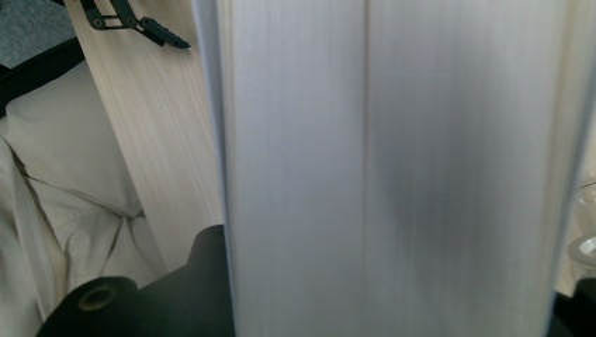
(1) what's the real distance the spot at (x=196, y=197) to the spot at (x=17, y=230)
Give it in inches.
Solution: Somewhere around 7.8 in.
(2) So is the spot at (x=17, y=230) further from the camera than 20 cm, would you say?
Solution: yes
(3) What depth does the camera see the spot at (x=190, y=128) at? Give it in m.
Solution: Estimated at 0.282 m.
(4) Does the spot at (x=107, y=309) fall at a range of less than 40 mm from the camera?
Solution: no
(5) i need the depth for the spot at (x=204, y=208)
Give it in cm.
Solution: About 28.1 cm.
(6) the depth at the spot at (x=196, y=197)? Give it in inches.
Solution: Depth: 11.1 in.
